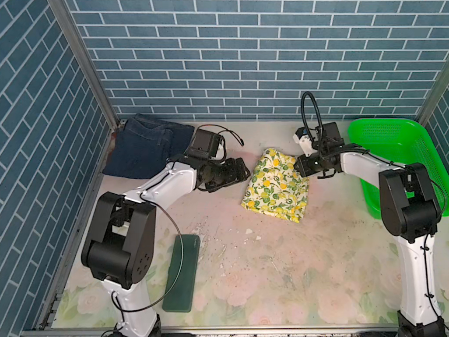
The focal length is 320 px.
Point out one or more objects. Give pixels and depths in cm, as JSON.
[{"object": "dark green rectangular board", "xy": [179, 295], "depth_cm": 81.1}, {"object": "dark blue denim skirt", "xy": [141, 144], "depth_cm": 108.7}, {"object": "red plaid skirt", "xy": [114, 135], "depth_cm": 112.3}]
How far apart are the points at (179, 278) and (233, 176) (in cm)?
30.1
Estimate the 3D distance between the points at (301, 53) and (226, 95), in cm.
31.1
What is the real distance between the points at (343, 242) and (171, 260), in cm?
48.8
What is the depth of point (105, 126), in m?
1.240
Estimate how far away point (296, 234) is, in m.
0.946
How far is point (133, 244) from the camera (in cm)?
49.0
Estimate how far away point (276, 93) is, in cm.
118.6
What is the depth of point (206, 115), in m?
1.272
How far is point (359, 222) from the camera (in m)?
0.973
